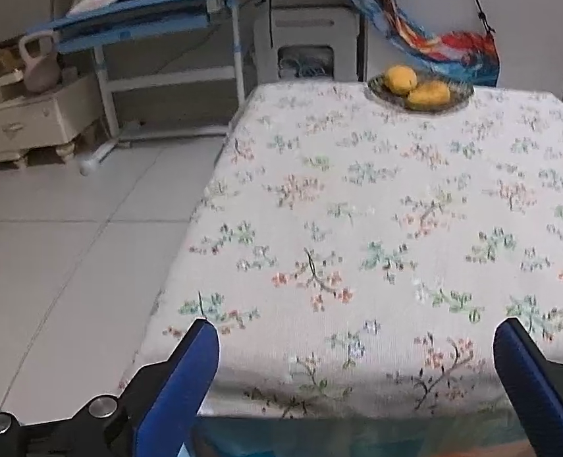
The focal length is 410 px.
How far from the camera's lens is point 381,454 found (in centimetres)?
26.8

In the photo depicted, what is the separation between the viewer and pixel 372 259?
27.2 cm

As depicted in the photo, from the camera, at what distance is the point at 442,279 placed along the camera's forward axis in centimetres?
24.9

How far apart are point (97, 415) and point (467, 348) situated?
19.2 centimetres

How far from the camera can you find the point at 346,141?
1.421 feet

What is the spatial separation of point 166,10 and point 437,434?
123.1 centimetres

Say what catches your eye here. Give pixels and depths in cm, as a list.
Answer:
- floral tabletop [423,236]: 29.0 cm

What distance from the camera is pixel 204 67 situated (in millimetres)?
1510

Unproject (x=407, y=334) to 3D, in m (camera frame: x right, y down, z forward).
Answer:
(0.069, 0.060, 0.214)

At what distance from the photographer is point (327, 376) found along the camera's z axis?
20.8cm

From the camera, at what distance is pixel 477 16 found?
1119mm

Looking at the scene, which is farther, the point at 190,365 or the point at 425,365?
the point at 425,365

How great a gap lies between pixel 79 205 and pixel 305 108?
1.019 meters

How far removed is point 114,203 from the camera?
1231 millimetres

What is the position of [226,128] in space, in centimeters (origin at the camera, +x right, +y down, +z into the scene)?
(-22.4, -38.9, 155.3)

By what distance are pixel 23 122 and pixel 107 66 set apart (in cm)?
43.4

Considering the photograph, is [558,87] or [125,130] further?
[125,130]

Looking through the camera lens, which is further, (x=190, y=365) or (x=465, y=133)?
(x=465, y=133)
